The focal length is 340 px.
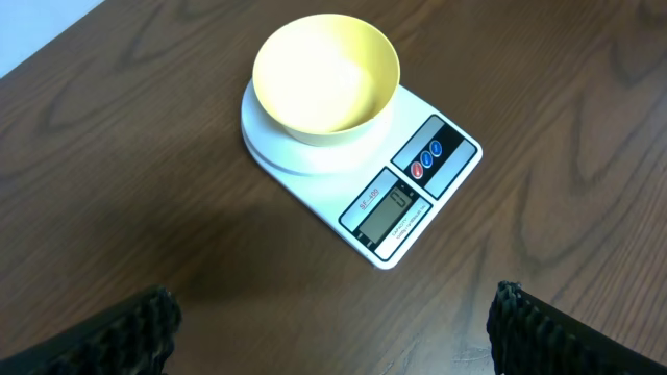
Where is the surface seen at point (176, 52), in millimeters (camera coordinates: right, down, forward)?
(-186, -158, 392)

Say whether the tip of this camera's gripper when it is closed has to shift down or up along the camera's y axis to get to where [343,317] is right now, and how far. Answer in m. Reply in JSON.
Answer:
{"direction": "down", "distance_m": 0.075}

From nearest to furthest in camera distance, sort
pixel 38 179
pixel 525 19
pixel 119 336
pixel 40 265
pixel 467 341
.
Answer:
1. pixel 119 336
2. pixel 467 341
3. pixel 40 265
4. pixel 38 179
5. pixel 525 19

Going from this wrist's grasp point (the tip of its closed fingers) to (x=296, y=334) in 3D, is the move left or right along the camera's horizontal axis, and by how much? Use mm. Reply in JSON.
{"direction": "left", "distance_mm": 32}

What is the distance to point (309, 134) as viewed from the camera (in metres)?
0.256

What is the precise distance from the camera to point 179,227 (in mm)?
316

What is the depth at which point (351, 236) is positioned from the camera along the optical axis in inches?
11.32

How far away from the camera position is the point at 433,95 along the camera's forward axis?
1.171ft

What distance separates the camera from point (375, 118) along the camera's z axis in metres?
0.251

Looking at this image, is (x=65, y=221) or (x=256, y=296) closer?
(x=256, y=296)

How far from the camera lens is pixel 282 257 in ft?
0.991

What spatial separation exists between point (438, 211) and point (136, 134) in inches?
12.50

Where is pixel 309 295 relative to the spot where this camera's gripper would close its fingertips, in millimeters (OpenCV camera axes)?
(-22, 58, 194)

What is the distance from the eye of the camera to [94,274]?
30.4 cm

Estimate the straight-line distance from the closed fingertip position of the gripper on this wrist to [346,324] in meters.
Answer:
0.202

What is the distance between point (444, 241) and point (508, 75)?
0.200m

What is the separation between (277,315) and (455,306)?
0.150 meters

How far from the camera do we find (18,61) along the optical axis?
1.297 feet

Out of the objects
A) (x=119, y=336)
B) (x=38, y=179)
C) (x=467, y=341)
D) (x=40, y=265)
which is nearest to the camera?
(x=119, y=336)

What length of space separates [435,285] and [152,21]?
44.1 centimetres

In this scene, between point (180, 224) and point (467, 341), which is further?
point (180, 224)

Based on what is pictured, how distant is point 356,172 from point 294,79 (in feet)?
0.338

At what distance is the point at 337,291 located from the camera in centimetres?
29.0

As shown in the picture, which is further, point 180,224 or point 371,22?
point 371,22

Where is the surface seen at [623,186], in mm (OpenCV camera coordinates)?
(269, -1, 313)

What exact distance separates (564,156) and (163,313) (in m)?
0.362

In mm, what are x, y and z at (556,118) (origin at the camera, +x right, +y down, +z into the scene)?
(224, -71, 341)
